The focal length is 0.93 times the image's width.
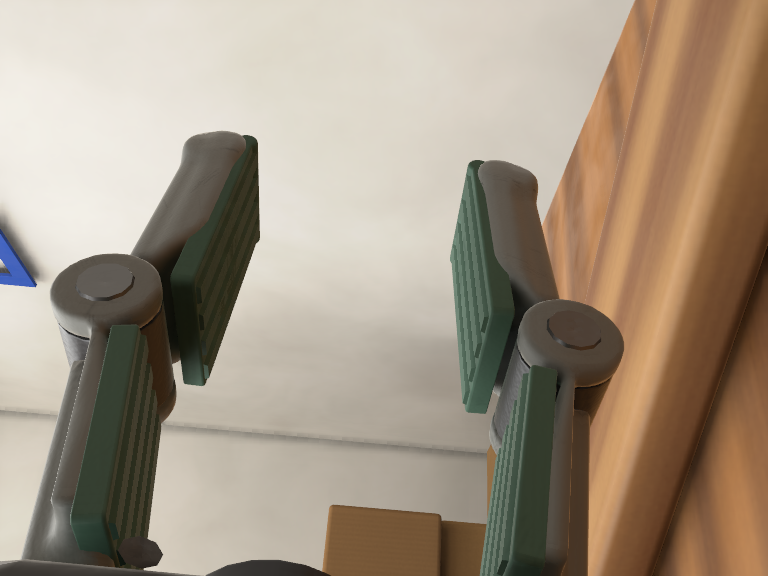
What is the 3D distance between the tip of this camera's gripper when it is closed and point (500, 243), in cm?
3.1

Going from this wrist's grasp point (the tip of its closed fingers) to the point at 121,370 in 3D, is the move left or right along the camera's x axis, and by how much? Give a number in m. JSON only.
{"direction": "left", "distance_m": 0.027}

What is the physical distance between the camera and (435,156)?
4.193 ft

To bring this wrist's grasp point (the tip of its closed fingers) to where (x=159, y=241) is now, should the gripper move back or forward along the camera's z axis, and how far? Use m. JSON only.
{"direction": "back", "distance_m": 0.026}

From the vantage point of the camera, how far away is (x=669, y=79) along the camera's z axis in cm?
19.9

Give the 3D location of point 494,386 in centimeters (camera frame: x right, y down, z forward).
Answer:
(1.9, 1.7, 12.5)

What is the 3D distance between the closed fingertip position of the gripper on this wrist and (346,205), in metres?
1.289

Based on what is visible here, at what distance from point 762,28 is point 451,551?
1.575m

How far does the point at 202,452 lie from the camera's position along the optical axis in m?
2.490

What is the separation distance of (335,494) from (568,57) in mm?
1775

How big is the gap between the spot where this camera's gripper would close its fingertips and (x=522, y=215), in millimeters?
32

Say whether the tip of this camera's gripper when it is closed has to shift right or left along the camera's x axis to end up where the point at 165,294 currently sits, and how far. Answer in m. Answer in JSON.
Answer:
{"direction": "left", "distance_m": 0.029}

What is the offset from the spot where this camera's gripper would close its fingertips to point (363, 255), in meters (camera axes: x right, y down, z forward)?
(-0.039, -0.061, 1.420)

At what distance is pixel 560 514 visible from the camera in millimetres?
81

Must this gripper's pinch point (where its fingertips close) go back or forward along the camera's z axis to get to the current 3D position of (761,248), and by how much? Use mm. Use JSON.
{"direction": "forward", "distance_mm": 43}

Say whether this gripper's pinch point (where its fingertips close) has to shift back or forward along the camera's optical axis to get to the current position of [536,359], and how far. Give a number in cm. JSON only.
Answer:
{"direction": "back", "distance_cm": 3.6}

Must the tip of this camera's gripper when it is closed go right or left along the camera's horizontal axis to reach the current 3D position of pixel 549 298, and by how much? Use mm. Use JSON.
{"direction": "right", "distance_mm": 31}

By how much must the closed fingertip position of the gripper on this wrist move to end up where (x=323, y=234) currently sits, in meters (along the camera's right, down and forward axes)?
(-0.121, -0.103, 1.365)

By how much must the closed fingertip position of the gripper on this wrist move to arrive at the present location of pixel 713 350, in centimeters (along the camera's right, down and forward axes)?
(9.3, 2.6, 5.6)

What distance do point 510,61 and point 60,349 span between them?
1.576m
